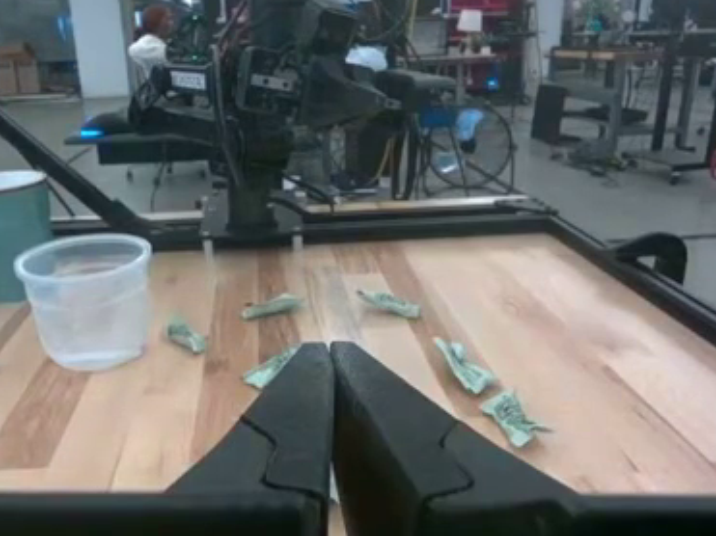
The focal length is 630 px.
* **the spot at [574, 54] depth from viewpoint (millimeters):** 4102
* **the spot at [352, 292] depth estimate (millimeters):** 625
* **the spot at [535, 184] depth estimate (millimeters):** 4034
